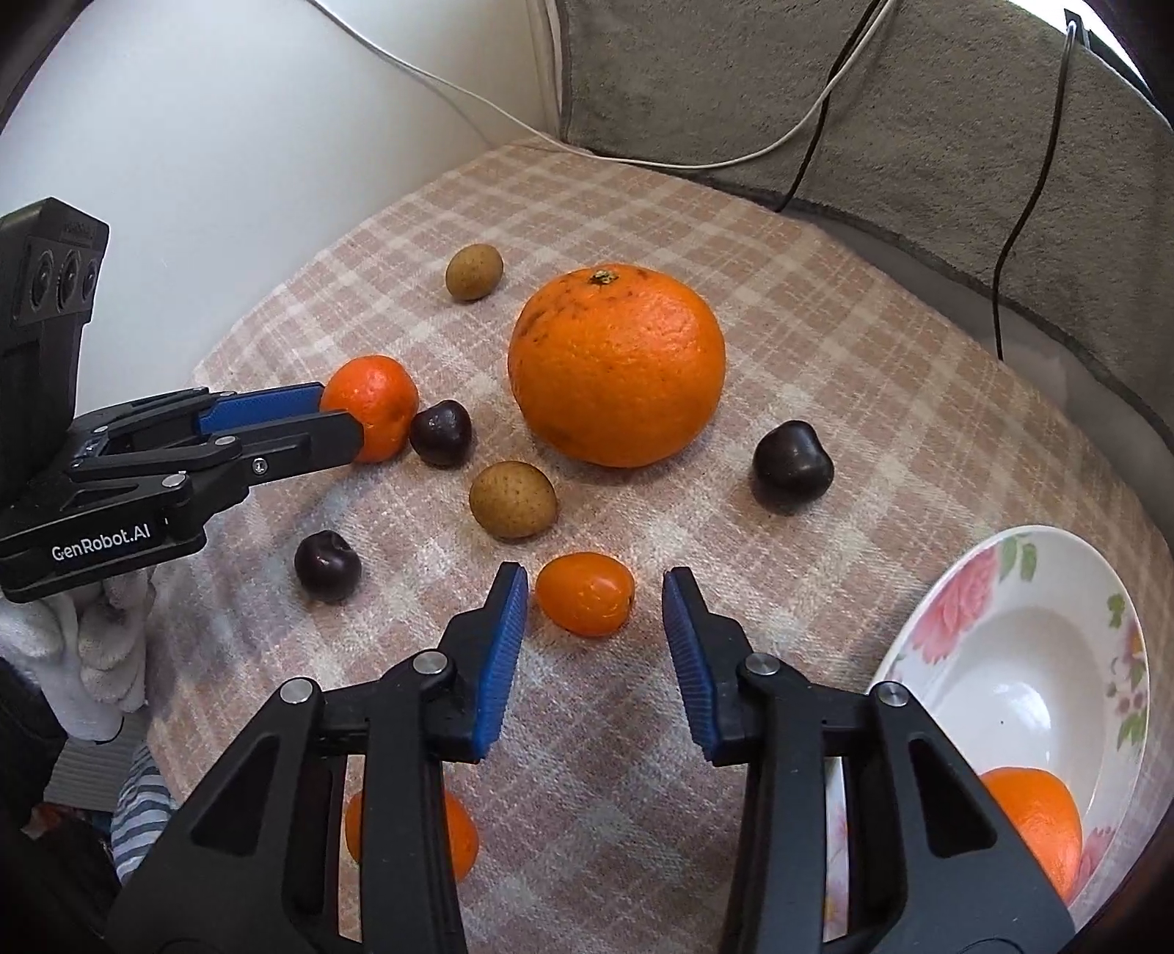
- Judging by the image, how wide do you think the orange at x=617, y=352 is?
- 6.7 centimeters
